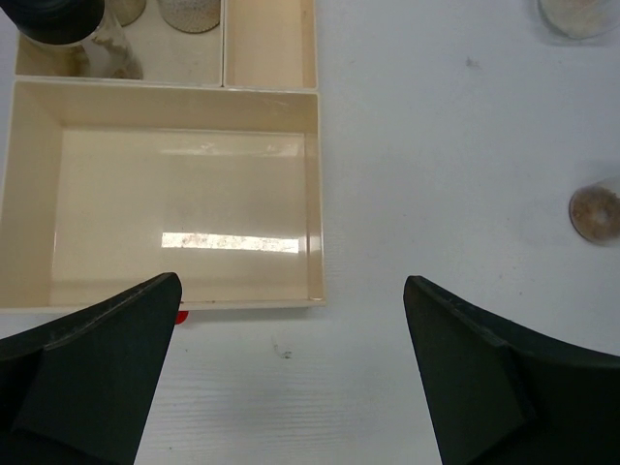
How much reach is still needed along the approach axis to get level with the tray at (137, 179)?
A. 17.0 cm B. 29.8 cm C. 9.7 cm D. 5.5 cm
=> A. 17.0 cm
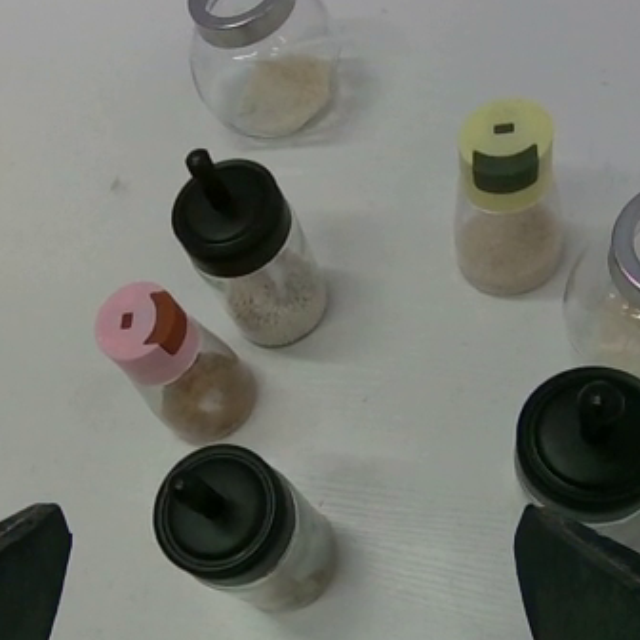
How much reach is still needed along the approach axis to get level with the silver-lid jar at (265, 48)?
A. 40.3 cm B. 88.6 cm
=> A. 40.3 cm
